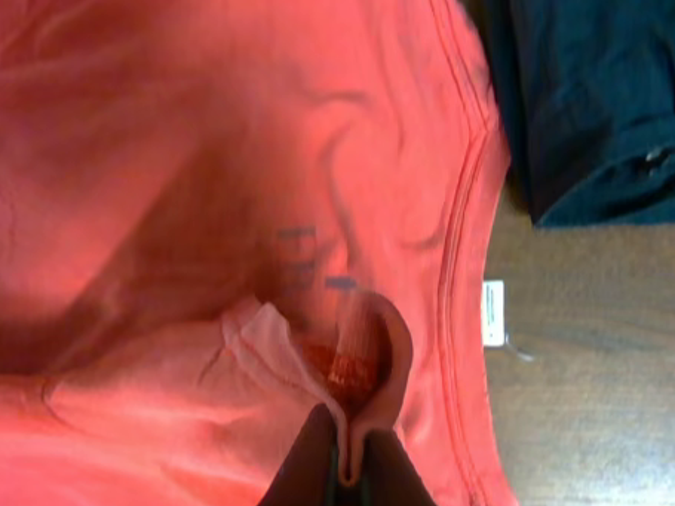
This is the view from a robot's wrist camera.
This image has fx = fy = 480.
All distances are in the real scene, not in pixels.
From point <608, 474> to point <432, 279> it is 0.13 m.
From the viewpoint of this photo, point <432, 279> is 0.25 m away.
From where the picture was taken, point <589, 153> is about 0.18 m away.
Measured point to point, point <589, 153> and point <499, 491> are 0.17 m apart.
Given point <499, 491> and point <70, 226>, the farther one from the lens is point <70, 226>.
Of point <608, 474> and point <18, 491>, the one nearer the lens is point <608, 474>.
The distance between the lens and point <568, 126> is 0.19 m.
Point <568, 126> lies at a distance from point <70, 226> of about 0.28 m.
